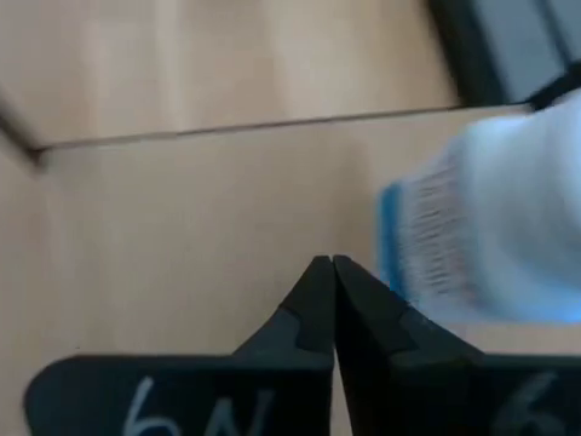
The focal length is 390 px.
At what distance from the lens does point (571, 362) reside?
34 millimetres

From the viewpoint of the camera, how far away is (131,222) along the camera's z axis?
12.8 centimetres

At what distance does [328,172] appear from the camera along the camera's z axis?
14.6cm

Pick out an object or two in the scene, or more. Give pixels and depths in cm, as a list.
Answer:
- blue label (429, 242): 10.5 cm

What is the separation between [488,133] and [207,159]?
0.090m

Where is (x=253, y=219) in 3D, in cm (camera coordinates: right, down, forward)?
(-1.3, 0.1, 13.6)

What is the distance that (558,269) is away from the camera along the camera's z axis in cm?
7.6

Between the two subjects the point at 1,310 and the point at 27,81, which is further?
the point at 27,81

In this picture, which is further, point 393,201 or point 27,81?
point 27,81

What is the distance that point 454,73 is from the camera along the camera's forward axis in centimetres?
22.2

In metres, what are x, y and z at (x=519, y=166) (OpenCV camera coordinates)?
(0.046, -0.010, 0.078)

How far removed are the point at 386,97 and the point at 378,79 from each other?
0.012 m

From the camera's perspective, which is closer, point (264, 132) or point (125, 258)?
point (125, 258)

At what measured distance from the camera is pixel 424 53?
0.227 meters

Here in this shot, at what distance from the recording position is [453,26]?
0.219 metres

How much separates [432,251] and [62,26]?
0.201 m

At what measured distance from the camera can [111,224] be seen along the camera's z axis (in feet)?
0.415

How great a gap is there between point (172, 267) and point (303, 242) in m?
0.045
